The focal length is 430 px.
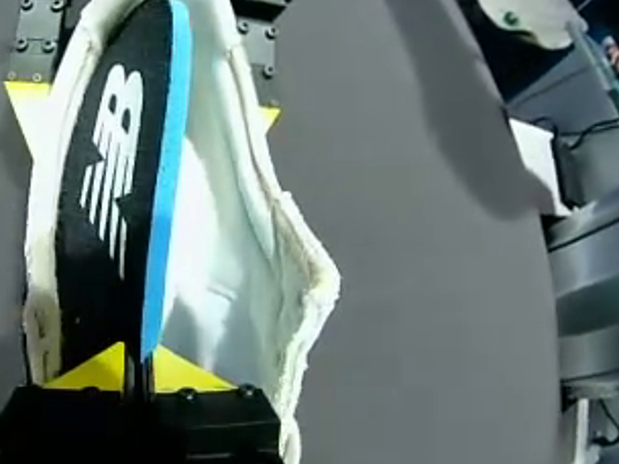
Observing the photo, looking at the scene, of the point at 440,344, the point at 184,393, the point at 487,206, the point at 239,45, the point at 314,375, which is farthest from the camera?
the point at 487,206

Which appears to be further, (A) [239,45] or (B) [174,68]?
(A) [239,45]

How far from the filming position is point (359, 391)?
237 millimetres

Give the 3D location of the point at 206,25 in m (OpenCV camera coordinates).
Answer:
(-0.029, -0.065, 0.123)

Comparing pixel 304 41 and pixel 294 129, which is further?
pixel 304 41

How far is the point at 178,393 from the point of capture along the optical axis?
0.285ft

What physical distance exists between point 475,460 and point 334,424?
0.14 m

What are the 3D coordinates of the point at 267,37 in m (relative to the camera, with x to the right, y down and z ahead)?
(-0.016, -0.091, 0.189)

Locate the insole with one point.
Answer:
(119, 169)

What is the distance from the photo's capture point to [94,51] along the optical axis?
11.8 centimetres

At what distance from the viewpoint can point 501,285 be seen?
1.080 feet

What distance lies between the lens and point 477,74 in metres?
0.41

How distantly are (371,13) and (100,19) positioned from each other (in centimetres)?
30.2

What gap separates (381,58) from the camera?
337 mm

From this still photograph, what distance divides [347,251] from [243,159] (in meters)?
0.13

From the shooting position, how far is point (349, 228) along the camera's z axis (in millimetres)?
264

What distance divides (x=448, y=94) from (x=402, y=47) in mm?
59

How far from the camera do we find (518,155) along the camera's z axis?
403 millimetres
